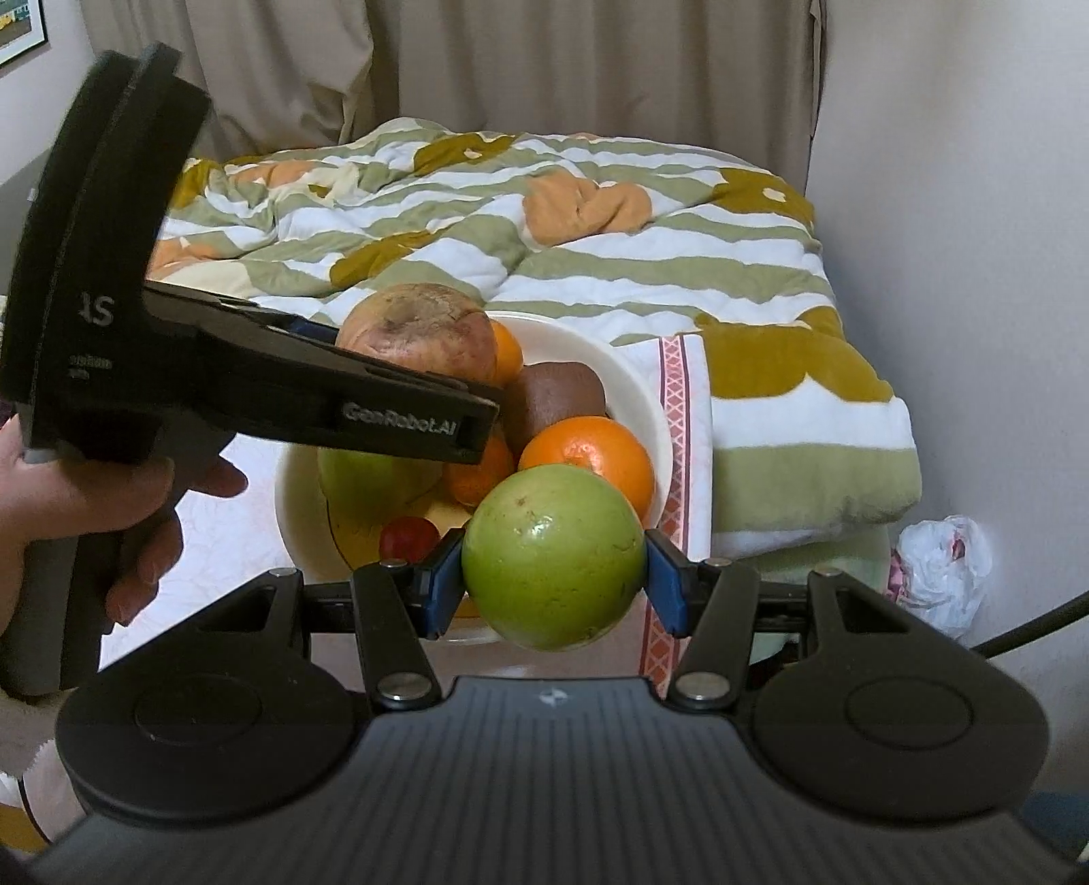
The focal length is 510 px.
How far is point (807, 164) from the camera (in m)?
1.013
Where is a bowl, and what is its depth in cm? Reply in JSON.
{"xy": [640, 388], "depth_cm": 26.1}
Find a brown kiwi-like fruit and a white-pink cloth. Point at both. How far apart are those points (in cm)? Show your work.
Brown kiwi-like fruit: pixel (555, 399), depth ≈ 24.7 cm
White-pink cloth: pixel (225, 517), depth ≈ 25.5 cm
Offset across the image ≈ 20.8 cm
Depth offset = 25.5 - 24.7 = 0.8 cm
Distance = √(offset across the image² + depth offset²) = √(20.8² + 0.8²) = 20.8 cm
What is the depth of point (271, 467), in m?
0.278
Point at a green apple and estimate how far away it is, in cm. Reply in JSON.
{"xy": [555, 555], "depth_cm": 10.9}
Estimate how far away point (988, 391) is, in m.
0.454
